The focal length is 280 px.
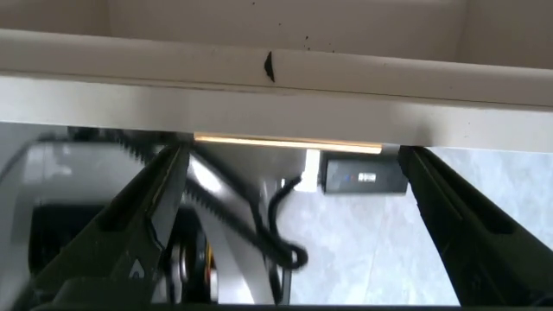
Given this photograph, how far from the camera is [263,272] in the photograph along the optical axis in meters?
0.517

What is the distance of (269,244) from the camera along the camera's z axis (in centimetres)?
50.3
